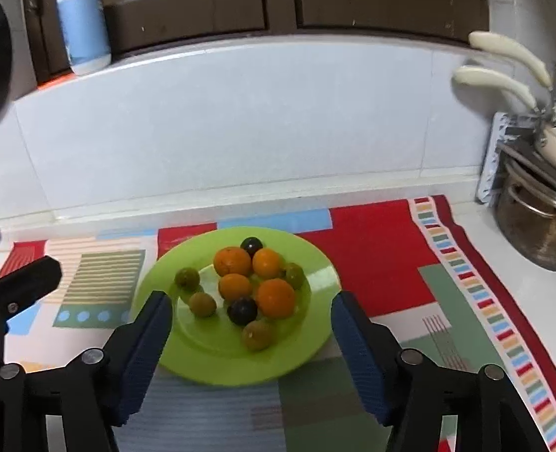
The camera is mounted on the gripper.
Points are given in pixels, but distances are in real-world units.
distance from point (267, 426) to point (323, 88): 36.4 centimeters
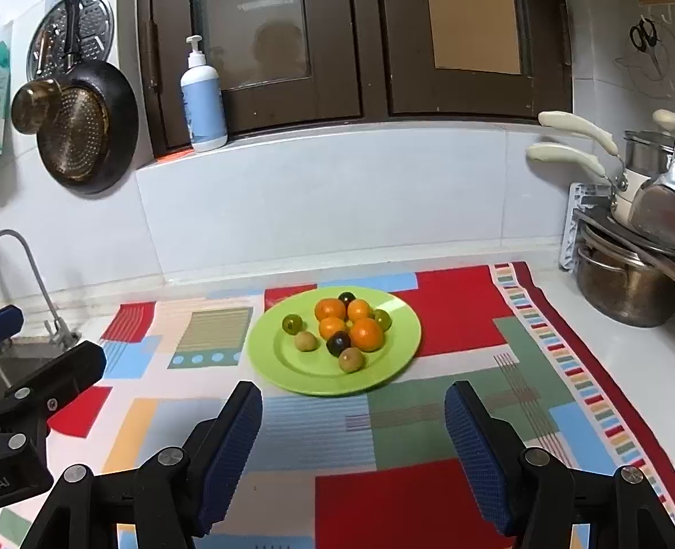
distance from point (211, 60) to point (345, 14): 22.7 centimeters
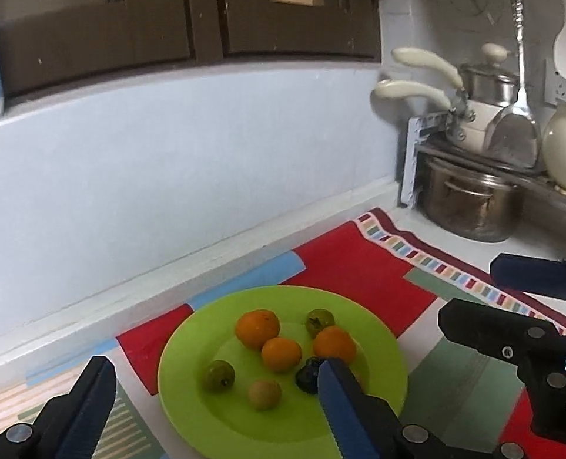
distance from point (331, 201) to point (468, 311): 39.6 centimeters
